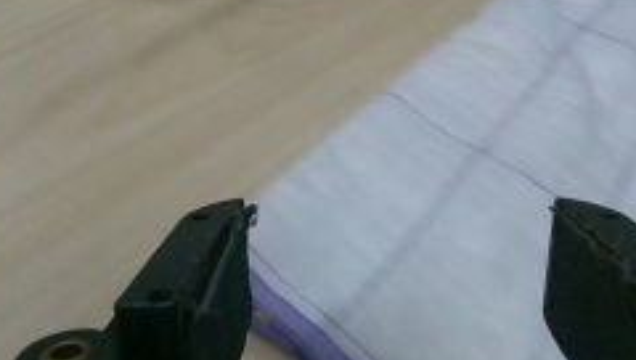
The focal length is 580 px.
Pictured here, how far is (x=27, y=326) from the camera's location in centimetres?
14.9

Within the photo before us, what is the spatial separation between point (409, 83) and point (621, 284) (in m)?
0.15

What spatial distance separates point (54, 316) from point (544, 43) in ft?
0.69

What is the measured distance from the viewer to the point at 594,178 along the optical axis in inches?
7.74

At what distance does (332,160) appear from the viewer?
0.630 feet

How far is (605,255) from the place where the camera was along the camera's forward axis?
0.263ft

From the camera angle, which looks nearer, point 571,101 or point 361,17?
point 571,101

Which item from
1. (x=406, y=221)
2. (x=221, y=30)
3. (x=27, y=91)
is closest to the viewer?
(x=406, y=221)

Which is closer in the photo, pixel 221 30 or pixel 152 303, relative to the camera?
pixel 152 303

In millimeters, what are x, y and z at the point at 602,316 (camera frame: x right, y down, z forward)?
(41, 20, 80)

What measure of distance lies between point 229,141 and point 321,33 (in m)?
0.07

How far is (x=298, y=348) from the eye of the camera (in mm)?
148

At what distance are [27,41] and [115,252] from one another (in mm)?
101

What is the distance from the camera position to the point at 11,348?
0.14 m

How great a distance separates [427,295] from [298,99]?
8.7cm

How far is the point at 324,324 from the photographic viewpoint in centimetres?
15.4

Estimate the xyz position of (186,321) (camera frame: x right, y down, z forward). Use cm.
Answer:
(-1.6, 1.7, 7.0)

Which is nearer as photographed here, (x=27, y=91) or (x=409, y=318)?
(x=409, y=318)

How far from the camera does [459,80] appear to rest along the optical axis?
0.732 feet

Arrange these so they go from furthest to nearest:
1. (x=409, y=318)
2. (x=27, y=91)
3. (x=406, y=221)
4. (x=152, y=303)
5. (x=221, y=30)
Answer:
(x=221, y=30) → (x=27, y=91) → (x=406, y=221) → (x=409, y=318) → (x=152, y=303)

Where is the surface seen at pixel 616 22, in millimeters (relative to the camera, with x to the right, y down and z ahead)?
(138, -73, 259)

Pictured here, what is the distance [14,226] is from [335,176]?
9.5 cm

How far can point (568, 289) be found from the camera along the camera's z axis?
91mm
